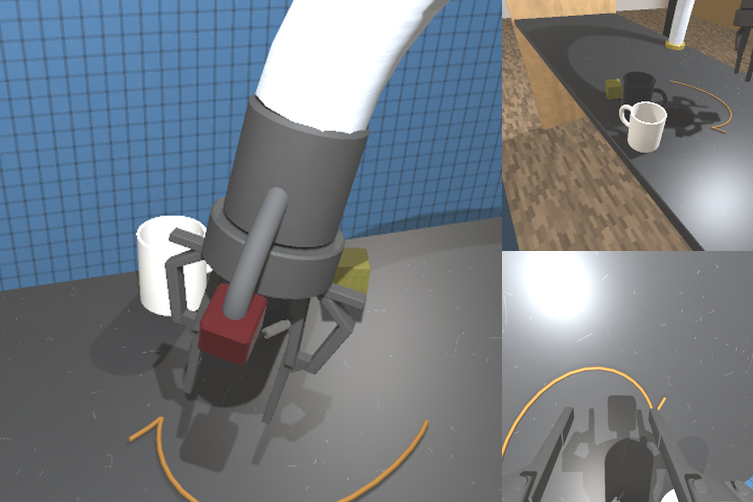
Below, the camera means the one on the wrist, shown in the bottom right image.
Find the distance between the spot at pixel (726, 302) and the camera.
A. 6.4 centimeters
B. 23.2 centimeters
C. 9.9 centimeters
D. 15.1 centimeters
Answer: B. 23.2 centimeters
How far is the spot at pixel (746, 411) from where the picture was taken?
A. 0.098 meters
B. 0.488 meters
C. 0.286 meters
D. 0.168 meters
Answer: C. 0.286 meters
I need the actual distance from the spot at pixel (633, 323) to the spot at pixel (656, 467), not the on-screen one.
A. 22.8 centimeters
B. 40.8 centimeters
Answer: A. 22.8 centimeters
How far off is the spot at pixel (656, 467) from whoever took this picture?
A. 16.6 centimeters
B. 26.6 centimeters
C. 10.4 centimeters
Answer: B. 26.6 centimeters
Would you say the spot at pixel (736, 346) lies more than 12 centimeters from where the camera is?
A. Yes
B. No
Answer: A. Yes
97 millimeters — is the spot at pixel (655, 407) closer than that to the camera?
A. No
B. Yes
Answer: A. No
